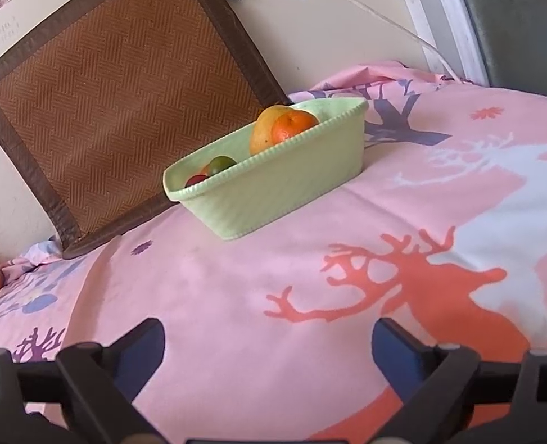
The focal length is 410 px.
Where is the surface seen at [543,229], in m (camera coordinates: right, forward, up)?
(0.136, 0.180, -0.003)

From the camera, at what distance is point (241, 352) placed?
20.4cm

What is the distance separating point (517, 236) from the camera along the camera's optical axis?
18.5cm

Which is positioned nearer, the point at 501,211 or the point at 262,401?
the point at 262,401

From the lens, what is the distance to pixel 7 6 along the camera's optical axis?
0.473 metres

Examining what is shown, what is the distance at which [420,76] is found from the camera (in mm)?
545

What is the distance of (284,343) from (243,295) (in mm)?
57

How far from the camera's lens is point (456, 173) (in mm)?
264

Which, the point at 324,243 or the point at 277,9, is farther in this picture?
the point at 277,9

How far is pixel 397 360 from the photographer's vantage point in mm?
110

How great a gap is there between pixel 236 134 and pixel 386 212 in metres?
0.239

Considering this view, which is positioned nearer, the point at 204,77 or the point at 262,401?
the point at 262,401

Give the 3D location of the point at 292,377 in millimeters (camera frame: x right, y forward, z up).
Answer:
(8, 176, -69)

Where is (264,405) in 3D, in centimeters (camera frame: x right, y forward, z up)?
(-0.4, 16.9, -7.9)

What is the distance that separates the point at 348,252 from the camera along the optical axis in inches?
9.30

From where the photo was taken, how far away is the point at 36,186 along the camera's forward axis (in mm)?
565

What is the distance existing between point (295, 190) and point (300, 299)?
116mm

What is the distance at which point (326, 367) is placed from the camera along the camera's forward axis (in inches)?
6.80

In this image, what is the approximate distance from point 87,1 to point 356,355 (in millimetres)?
567

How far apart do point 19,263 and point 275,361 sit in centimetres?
56.1

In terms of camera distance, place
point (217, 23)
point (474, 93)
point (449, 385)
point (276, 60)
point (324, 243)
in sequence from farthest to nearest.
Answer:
point (276, 60) → point (217, 23) → point (474, 93) → point (324, 243) → point (449, 385)

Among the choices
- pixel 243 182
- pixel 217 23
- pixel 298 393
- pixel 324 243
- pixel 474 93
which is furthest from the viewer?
pixel 217 23

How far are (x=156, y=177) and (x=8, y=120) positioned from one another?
9.79 inches
